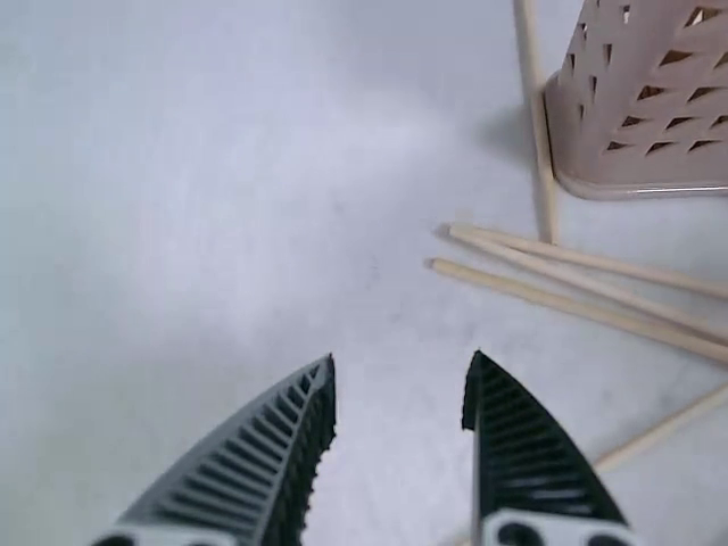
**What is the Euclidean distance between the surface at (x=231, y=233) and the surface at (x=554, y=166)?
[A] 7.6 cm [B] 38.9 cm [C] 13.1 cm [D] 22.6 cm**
C

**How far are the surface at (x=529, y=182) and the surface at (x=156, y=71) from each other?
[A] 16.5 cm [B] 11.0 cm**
A

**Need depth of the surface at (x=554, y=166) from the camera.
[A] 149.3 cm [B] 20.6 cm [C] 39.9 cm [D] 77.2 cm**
B

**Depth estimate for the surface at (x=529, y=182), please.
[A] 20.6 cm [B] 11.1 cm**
A

